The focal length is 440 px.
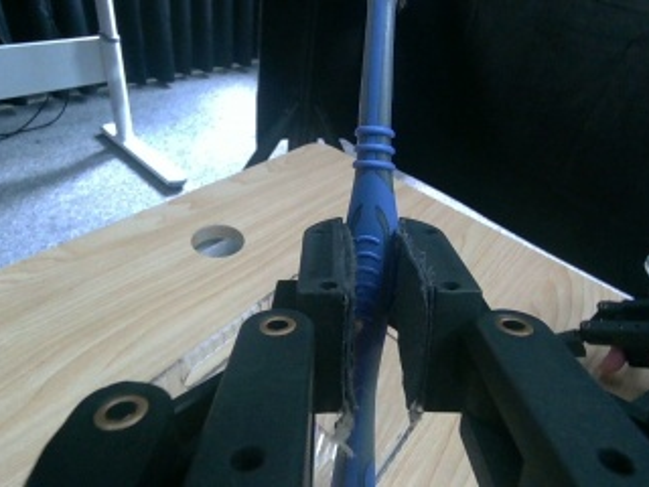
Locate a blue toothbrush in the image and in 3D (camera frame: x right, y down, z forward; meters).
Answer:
(374, 203), at (0.012, -0.009, 0.105)

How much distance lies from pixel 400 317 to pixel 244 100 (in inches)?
90.76

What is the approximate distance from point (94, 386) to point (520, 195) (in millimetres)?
1212

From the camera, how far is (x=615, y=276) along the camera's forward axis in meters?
1.14

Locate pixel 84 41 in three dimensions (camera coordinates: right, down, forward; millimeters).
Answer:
(-782, -657, 1430)

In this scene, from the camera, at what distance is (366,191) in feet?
0.35

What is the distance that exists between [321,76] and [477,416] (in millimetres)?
1396

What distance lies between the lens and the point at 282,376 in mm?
61

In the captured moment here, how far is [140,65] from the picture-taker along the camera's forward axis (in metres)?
2.21

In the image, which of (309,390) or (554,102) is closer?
(309,390)

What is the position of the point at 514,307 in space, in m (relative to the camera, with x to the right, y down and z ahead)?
(0.176, 0.059, 0.407)

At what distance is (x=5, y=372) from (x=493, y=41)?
123.2cm

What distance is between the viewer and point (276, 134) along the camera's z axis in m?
1.44

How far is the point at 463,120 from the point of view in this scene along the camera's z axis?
1.28 meters

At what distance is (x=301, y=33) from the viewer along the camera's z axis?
1280 mm

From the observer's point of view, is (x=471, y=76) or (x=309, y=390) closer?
(x=309, y=390)

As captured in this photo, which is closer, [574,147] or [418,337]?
[418,337]

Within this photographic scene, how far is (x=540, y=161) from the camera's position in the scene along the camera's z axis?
117.8 cm
